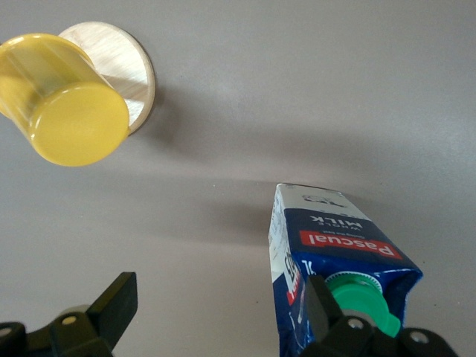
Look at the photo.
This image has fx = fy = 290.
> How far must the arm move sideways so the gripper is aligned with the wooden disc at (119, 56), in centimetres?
12.6 cm to the left
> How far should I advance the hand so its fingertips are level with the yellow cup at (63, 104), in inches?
approx. 0.9 in
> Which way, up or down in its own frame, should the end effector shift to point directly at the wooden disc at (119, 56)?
up
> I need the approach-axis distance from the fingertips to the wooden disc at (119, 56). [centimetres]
approx. 17.4 cm
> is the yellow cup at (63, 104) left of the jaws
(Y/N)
Y
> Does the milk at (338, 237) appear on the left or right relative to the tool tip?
right
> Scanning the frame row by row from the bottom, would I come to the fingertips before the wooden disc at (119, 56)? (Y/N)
Y
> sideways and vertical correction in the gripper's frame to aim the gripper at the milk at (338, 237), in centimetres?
7.2 cm to the right, 2.6 cm up
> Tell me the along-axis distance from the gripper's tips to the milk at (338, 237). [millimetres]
approx. 18 mm
